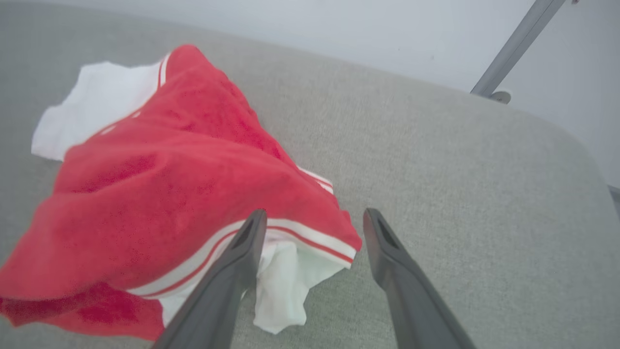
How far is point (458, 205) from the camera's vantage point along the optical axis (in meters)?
0.23

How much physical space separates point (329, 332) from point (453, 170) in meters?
0.20

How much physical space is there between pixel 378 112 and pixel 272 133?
13.0 centimetres

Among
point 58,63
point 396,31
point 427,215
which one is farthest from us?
point 396,31

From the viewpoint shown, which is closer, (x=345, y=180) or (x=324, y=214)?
(x=324, y=214)

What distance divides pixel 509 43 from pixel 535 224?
34.8cm

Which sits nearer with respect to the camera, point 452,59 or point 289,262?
point 289,262

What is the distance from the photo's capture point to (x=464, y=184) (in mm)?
245

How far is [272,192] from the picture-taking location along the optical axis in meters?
0.15

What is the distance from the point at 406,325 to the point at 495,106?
0.37 metres

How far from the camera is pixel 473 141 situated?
280 millimetres

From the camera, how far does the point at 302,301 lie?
6.60 inches

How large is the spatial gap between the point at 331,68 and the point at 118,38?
0.31 metres

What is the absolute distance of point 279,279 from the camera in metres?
0.16

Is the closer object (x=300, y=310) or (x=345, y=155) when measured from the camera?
(x=300, y=310)

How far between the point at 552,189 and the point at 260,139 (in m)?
0.33

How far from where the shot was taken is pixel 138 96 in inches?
10.03

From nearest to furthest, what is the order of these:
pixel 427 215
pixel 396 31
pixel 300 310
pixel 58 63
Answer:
pixel 300 310 < pixel 427 215 < pixel 58 63 < pixel 396 31

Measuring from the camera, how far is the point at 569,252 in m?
0.22

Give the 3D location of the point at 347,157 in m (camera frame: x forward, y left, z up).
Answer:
(0.246, -0.040, 0.016)

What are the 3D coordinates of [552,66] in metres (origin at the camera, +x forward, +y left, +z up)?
(0.409, -0.443, 0.194)

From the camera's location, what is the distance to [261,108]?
0.27 metres

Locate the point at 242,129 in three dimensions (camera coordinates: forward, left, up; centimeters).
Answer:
(20.9, 5.8, 3.8)
